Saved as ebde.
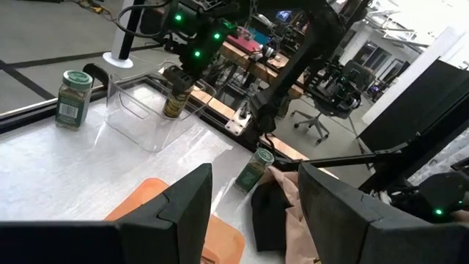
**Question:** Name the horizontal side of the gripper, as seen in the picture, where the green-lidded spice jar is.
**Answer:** Left

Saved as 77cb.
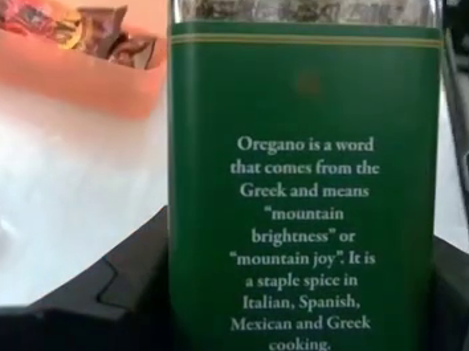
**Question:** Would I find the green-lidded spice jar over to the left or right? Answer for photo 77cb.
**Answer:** Right

